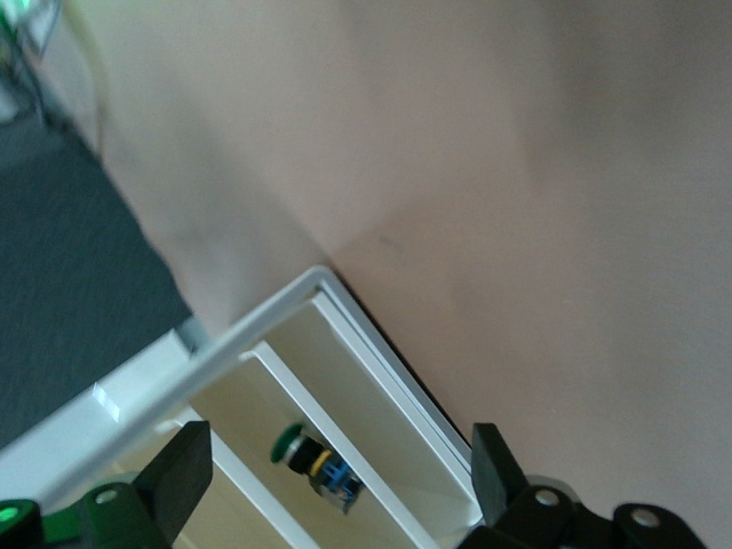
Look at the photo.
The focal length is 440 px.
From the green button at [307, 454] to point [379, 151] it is 23.9cm.
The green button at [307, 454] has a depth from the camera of 35.1cm.
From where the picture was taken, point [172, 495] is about 12.1cm away.
